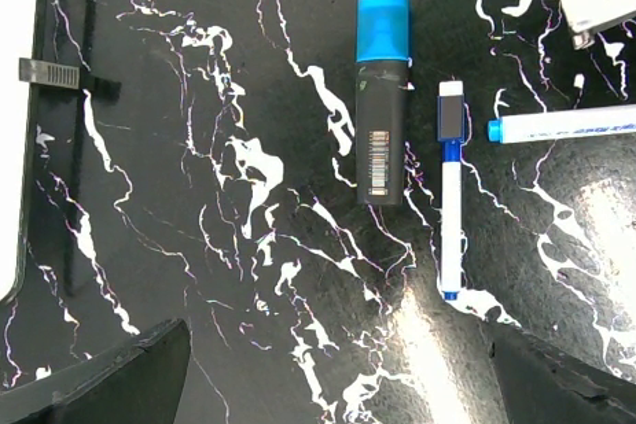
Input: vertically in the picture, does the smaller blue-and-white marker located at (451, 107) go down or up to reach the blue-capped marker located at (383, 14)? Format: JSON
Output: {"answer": "up"}
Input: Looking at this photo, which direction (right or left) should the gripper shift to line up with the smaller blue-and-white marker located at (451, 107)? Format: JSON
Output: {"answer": "right"}
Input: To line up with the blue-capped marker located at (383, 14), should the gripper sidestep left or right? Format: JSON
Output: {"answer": "right"}
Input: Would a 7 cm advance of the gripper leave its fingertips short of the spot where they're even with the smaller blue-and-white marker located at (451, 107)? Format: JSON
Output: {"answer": true}
